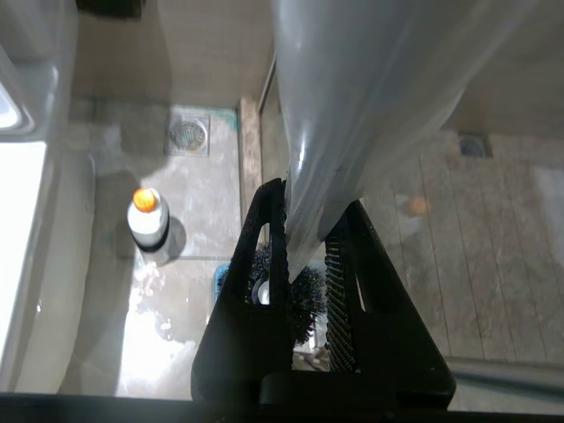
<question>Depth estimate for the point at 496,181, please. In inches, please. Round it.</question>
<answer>40 inches</answer>
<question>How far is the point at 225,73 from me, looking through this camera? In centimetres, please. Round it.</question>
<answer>78 centimetres</answer>
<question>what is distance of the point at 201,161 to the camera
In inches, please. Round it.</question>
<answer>34 inches</answer>
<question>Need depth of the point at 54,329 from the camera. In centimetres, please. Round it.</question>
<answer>55 centimetres</answer>
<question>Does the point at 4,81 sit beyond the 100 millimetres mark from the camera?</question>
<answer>yes</answer>
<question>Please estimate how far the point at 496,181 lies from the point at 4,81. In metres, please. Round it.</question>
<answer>1.07 metres</answer>
